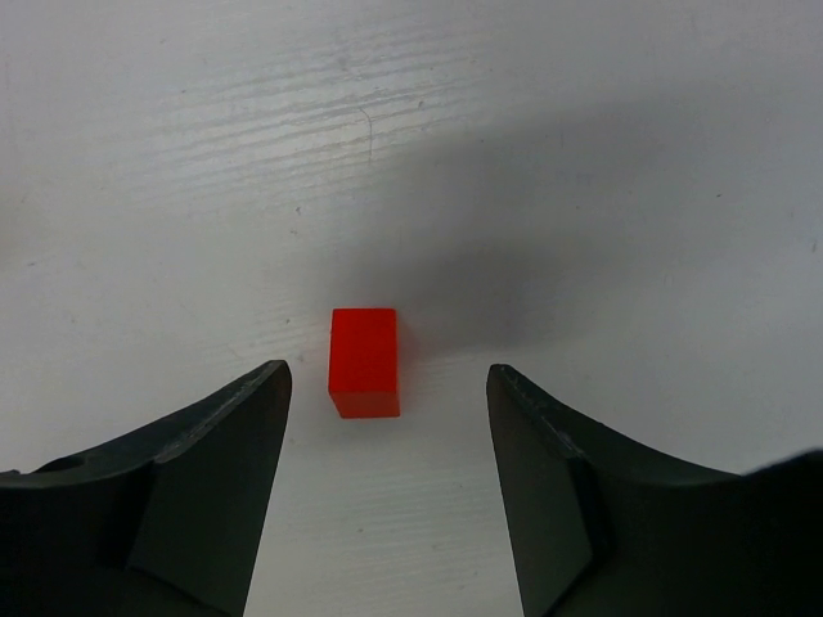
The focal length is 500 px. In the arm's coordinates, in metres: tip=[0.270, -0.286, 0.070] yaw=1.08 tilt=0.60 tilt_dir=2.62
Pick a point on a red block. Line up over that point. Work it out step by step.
Red block: at (364, 333)
Where the gripper would land: (389, 333)
Gap right in the picture ≈ -0.010 m
Gap up in the picture ≈ -0.001 m
Picture right, in the arm's axes = (cos(yaw), sin(yaw)) = (cos(1.08), sin(1.08)) = (0.471, 0.882)
Picture up, in the arm's axes = (-sin(yaw), cos(yaw)) = (-0.882, 0.471)
Move = gap right * picture right + gap up * picture up = -0.010 * (0.471, 0.882) + (-0.001) * (-0.882, 0.471) = (-0.004, -0.009) m
Target = tip + move = (0.270, -0.286) + (-0.004, -0.009) = (0.266, -0.295) m
Distance to move = sqrt((-0.004)^2 + (-0.009)^2) = 0.010 m
Lined up already (within 0.02 m)? 0.010 < 0.02, so yes
